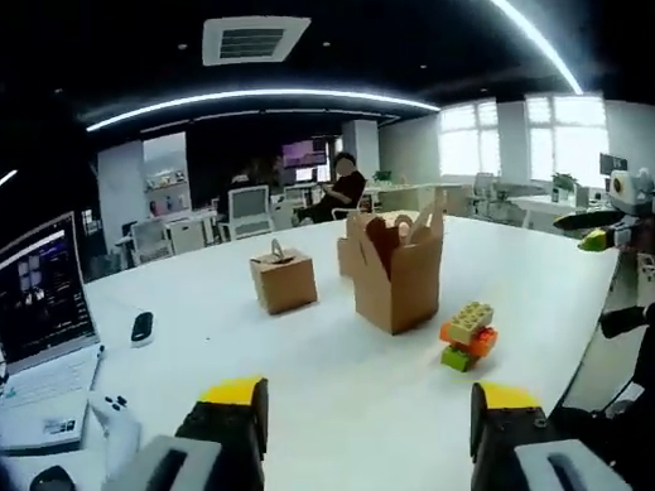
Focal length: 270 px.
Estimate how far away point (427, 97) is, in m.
4.392
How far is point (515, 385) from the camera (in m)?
0.236
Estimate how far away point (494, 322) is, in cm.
36.4
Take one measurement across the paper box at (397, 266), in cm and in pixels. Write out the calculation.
True size: about 12.9 cm
Opposite edges: (352, 273), (440, 261)
Size in the image = sqrt((440 - 352)^2 + (273 - 261)^2) = 89 px
